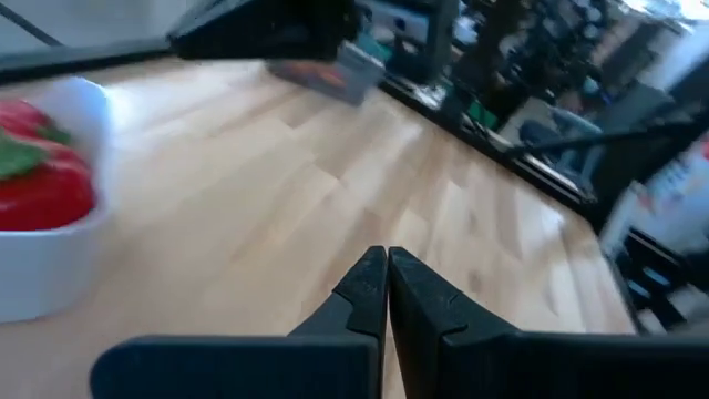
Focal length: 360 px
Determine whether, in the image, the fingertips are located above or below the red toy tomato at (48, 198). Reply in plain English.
The fingertips appear below the red toy tomato at (48, 198) in the image.
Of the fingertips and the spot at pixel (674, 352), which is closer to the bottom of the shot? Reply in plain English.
The spot at pixel (674, 352) is closer to the bottom edge than the fingertips.
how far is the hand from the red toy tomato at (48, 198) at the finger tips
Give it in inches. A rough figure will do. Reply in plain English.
The red toy tomato at (48, 198) is 7 inches away.
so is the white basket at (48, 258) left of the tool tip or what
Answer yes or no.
Yes
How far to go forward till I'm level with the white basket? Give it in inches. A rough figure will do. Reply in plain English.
2 inches ahead.
